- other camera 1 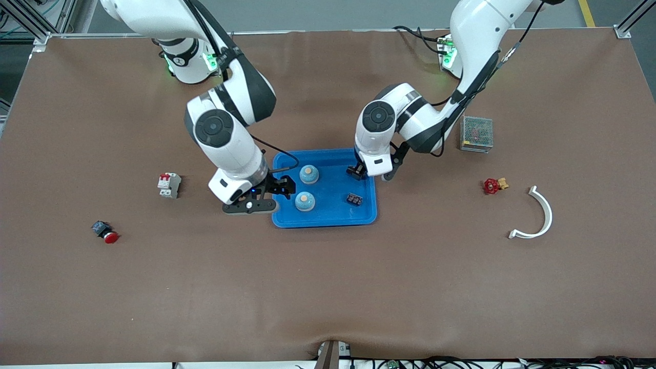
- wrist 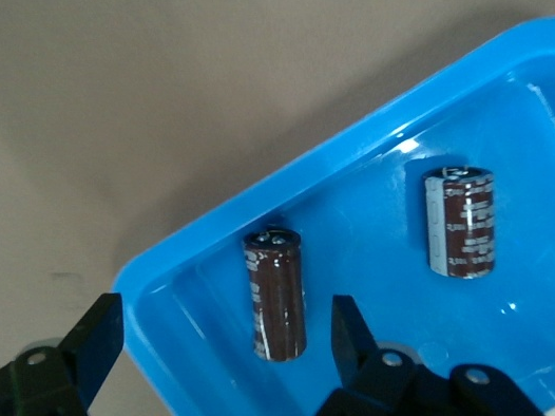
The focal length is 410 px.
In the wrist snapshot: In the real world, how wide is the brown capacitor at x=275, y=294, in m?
0.025 m
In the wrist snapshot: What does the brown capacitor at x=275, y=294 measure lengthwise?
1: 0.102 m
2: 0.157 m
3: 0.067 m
3
